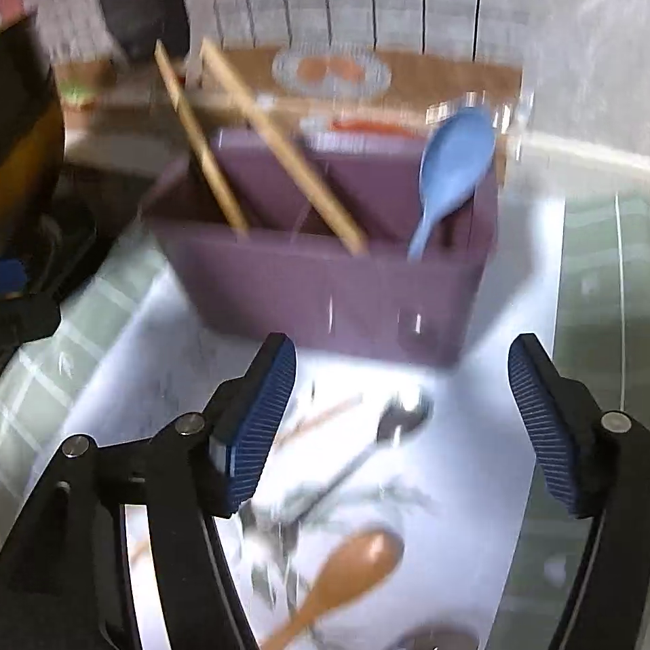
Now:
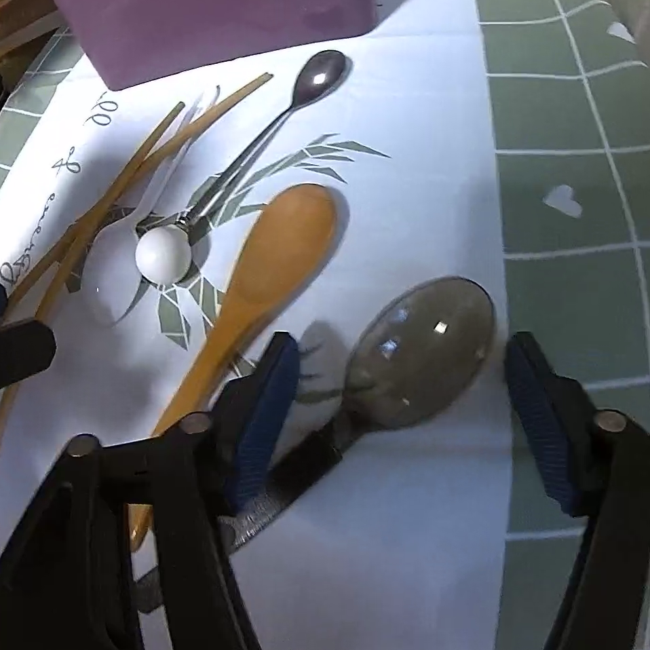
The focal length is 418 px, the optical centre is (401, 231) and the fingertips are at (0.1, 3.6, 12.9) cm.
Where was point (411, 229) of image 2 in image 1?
[440, 579]
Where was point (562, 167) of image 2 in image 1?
[566, 544]
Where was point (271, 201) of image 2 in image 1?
[350, 531]
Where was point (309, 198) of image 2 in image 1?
[378, 536]
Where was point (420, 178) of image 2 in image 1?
[458, 538]
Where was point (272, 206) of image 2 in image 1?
[351, 535]
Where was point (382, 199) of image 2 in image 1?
[427, 550]
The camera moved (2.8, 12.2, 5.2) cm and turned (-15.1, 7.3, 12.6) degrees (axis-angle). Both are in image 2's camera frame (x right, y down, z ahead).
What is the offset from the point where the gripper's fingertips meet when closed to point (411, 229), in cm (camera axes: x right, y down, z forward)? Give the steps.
Same point in image 1: (440, 579)
Lens distortion: too large to triangulate
Estimated depth ≈ 15.0 cm
Right of the camera = (x - centre x) × depth / focal length = (411 - 401) × 15.0 / 418 = 0.4 cm
Down from the camera = (y - centre y) × depth / focal length = (229 - 231) × 15.0 / 418 = -0.1 cm
From the fingertips = (right, down, depth) - fingertips = (0.4, -0.1, 15.0) - (0.1, 3.6, 12.9) = (0.3, -3.7, 2.1) cm
Between the fingers? no
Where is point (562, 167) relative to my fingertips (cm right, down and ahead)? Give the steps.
Same point in image 1: (566, 544)
Lens distortion: too large to triangulate
Estimated depth ≈ 15.7 cm
Right of the camera ≈ 6.4 cm
Down from the camera ≈ -2.5 cm
From the fingertips = (right, down, depth) - fingertips = (6.4, -2.5, 15.7) - (0.1, 3.6, 12.9) = (6.3, -6.1, 2.8) cm
Between the fingers? no
